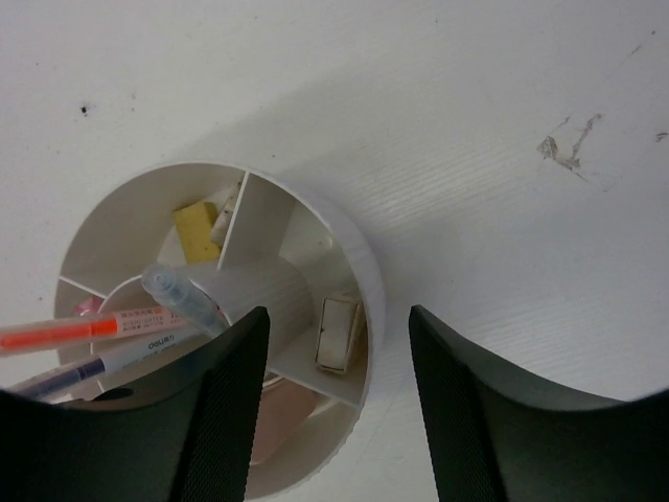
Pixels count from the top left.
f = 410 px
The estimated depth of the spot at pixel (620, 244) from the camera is 8.8 inches.
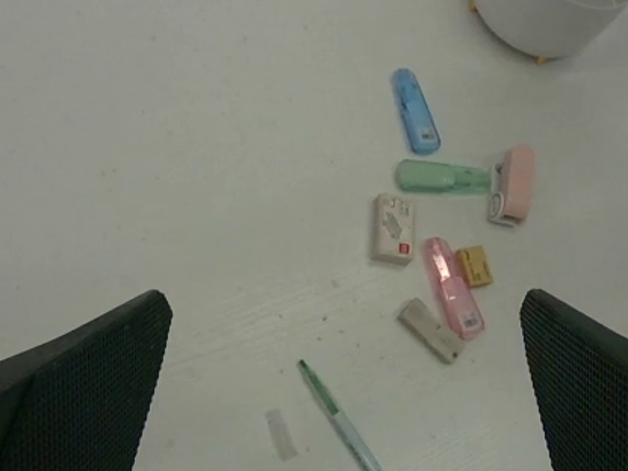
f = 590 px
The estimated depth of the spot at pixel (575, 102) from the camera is 22.6 inches.
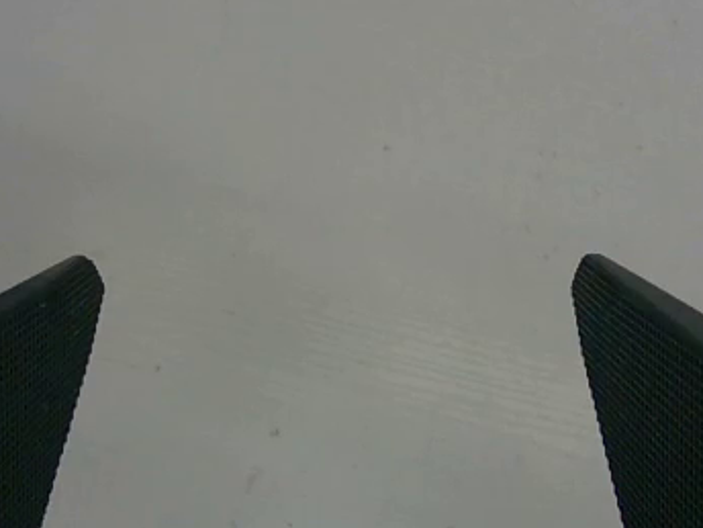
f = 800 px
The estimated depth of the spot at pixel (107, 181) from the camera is 15.4 inches.
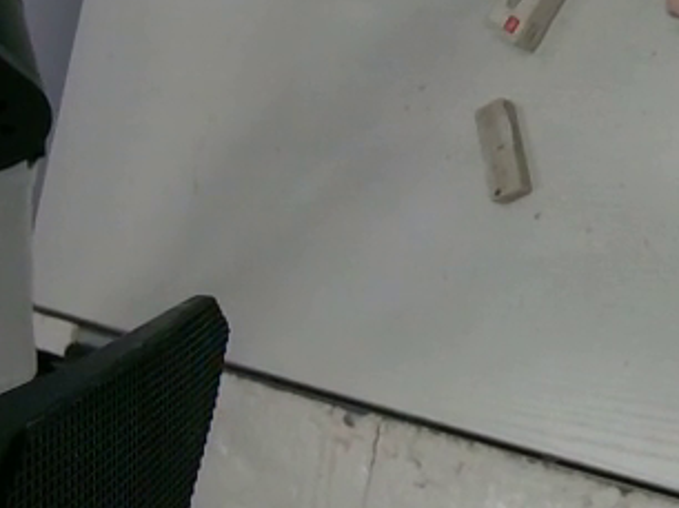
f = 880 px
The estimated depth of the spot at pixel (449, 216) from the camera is 19.2 inches.
